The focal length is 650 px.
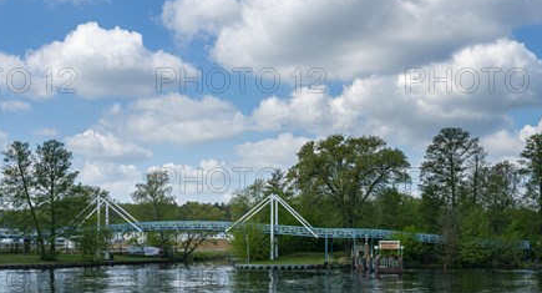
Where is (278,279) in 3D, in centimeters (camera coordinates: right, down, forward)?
(64, 1140, 5559)

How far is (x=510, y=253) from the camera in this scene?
7504 centimetres

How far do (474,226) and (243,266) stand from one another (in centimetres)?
2715

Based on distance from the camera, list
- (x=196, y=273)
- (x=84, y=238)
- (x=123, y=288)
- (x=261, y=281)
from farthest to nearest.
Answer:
1. (x=84, y=238)
2. (x=196, y=273)
3. (x=261, y=281)
4. (x=123, y=288)

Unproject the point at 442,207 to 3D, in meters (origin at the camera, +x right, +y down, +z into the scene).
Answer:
(20.81, 7.39, 78.77)

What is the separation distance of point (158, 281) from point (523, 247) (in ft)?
145

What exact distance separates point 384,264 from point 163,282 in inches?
940

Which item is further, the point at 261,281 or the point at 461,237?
the point at 461,237

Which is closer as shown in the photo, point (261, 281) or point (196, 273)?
point (261, 281)

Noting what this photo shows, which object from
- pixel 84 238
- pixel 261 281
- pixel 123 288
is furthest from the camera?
pixel 84 238

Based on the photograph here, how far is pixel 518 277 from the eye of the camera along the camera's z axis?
5702 cm

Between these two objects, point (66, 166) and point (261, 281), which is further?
point (66, 166)

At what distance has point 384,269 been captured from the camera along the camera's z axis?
6300 centimetres

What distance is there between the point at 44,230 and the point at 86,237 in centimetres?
574

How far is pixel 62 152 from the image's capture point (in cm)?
8016

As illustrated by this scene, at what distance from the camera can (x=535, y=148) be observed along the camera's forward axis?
254ft

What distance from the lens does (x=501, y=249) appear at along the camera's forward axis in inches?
2960

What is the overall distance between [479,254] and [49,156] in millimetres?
52142

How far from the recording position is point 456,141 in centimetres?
7976

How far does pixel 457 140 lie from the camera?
262 ft

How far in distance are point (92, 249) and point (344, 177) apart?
31.7m

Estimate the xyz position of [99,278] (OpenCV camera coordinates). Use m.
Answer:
(-14.91, 11.46, 56.57)

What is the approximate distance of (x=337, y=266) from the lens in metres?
75.0
